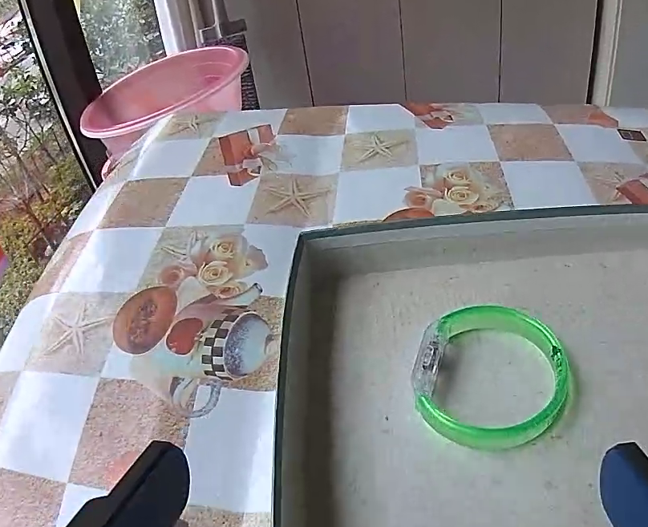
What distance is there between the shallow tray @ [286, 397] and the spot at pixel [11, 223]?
approximately 36.6 inches
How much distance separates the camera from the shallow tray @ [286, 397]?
approximately 8.0 inches
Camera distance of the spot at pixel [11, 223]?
approximately 34.3 inches
